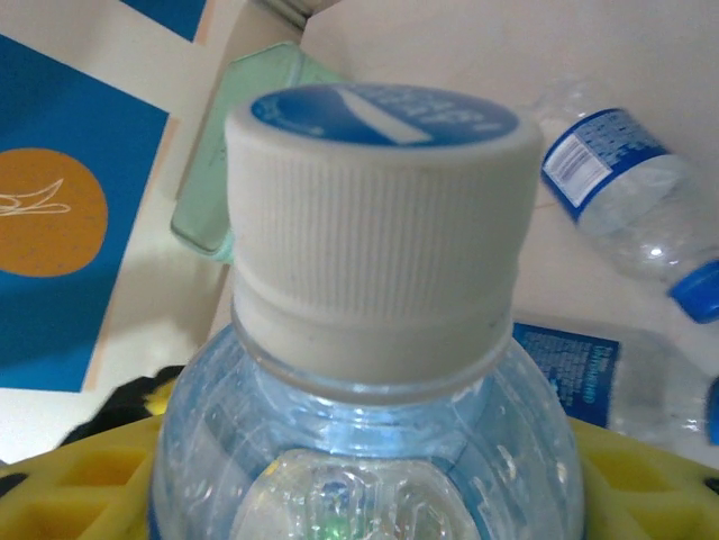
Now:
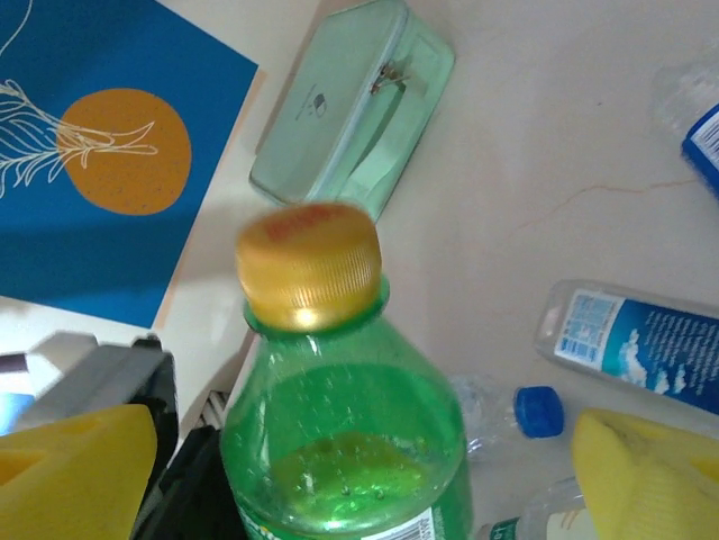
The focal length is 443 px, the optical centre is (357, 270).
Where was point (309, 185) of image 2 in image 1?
[223, 234]
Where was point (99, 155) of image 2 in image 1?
[4, 219]
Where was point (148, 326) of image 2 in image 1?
[77, 390]
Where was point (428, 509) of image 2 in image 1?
moved
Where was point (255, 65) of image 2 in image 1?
[166, 114]
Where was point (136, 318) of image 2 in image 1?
[63, 383]
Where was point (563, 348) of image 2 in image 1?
hidden
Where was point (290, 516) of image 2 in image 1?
moved
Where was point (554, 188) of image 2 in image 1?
hidden
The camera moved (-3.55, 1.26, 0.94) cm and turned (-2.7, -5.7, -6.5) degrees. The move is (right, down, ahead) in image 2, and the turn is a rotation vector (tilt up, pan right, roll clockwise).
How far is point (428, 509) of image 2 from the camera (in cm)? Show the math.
Match in image 1: it moved, so can't triangulate
Depth by eye ~ 10.6 cm
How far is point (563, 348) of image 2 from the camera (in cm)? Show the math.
Match in image 1: hidden, so can't triangulate
Depth by eye ~ 24.7 cm
